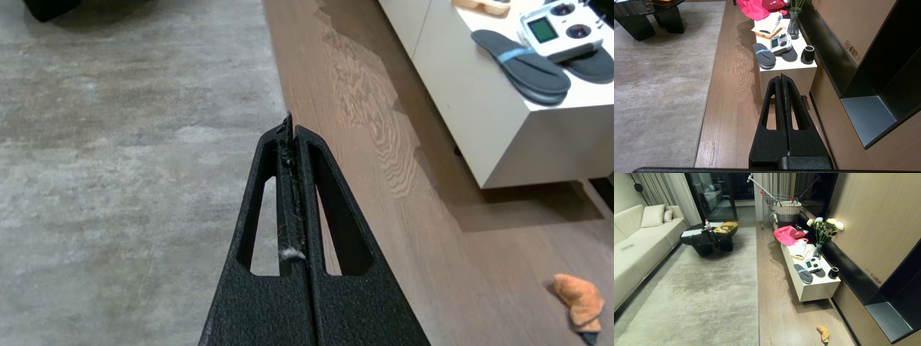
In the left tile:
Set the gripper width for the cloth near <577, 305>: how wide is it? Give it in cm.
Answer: 8.7
